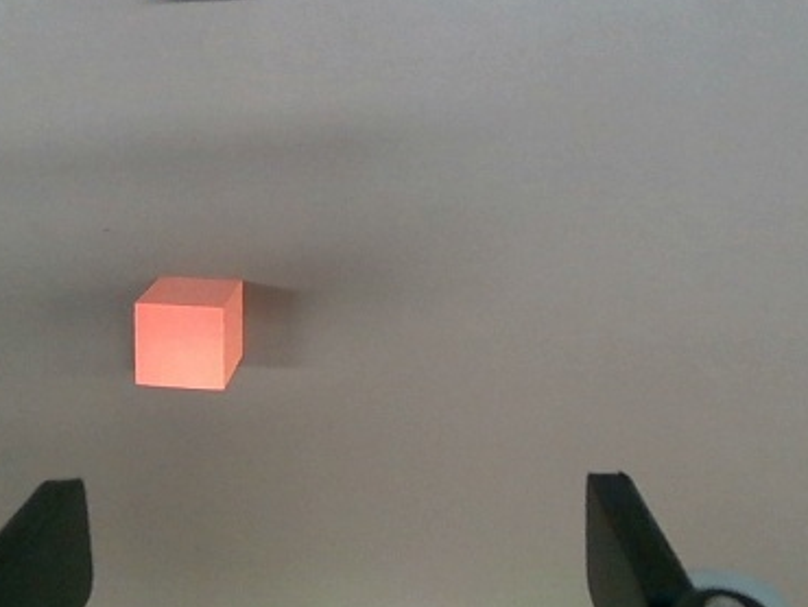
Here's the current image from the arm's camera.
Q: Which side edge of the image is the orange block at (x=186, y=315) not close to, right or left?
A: right
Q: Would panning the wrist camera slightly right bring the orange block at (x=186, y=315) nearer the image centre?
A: no
